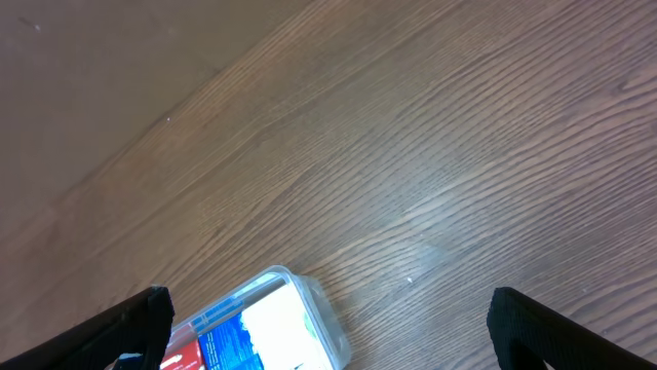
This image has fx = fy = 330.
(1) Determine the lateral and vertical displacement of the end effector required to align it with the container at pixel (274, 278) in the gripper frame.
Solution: Left: 6.0 centimeters, down: 18.7 centimeters
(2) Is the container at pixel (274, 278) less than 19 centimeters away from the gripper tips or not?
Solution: No
